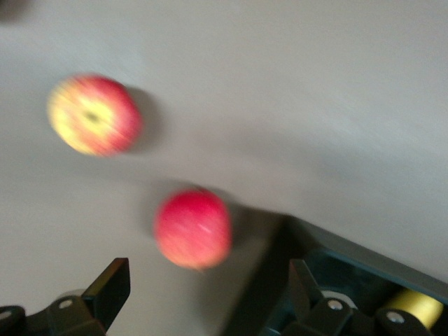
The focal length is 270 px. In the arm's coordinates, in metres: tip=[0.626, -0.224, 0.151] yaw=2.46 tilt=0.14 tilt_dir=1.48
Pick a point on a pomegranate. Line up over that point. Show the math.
Pomegranate: pixel (192, 228)
Going straight down, the gripper lands at: (207, 219)
Offset right in the image ≈ -0.014 m
Offset up in the image ≈ -0.007 m
Image right, in the arm's axes = (cos(yaw), sin(yaw)) = (cos(2.46), sin(2.46)) = (-0.777, 0.630)
Image up, in the arm's axes = (-sin(yaw), cos(yaw)) = (-0.630, -0.777)
Move = offset right · image right + offset up · image up = -0.014 · (-0.777, 0.630) + (-0.007) · (-0.630, -0.777) = (0.015, -0.003) m
New position = tip + move = (0.626, -0.224) + (0.015, -0.003) = (0.641, -0.227) m
Length of the move = √(0.015² + (-0.003)²) = 0.015 m
Already lined up (within 0.02 m)? 0.015 < 0.02, so yes
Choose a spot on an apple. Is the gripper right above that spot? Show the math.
Apple: pixel (94, 115)
Going straight down, the gripper lands at: (207, 219)
Offset right in the image ≈ -0.092 m
Offset up in the image ≈ 0.095 m
Image right, in the arm's axes = (cos(yaw), sin(yaw)) = (cos(2.46), sin(2.46)) = (-0.777, 0.630)
Image up, in the arm's axes = (-sin(yaw), cos(yaw)) = (-0.630, -0.777)
Move = offset right · image right + offset up · image up = -0.092 · (-0.777, 0.630) + 0.095 · (-0.630, -0.777) = (0.012, -0.132) m
New position = tip + move = (0.626, -0.224) + (0.012, -0.132) = (0.638, -0.356) m
Length of the move = √(0.012² + (-0.132)²) = 0.133 m
Lined up (within 0.02 m)? 0.133 ≥ 0.02, so no
